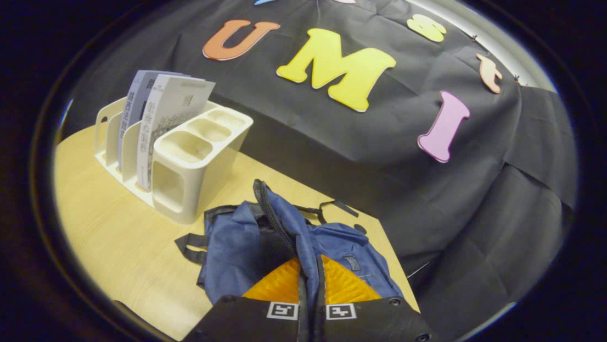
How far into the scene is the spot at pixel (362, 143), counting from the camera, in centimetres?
59.2 centimetres from the camera.
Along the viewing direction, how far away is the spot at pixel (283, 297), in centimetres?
Roughly 7.1 centimetres from the viewpoint.
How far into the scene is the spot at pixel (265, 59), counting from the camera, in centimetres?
Approximately 56.3 centimetres.
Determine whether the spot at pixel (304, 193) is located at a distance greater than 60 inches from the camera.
no
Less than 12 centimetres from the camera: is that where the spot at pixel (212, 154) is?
no
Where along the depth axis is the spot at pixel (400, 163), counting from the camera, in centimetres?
I'd estimate 57.9 centimetres.
